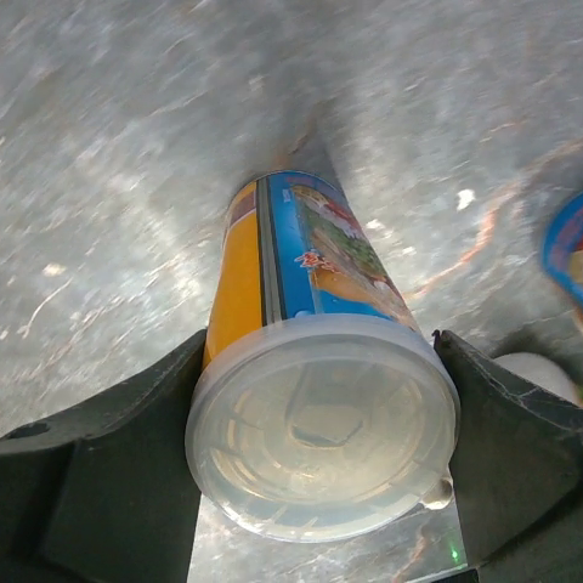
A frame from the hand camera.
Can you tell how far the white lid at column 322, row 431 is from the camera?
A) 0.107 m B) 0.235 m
A
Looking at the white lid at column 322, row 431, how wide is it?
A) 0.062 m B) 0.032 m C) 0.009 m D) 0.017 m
A
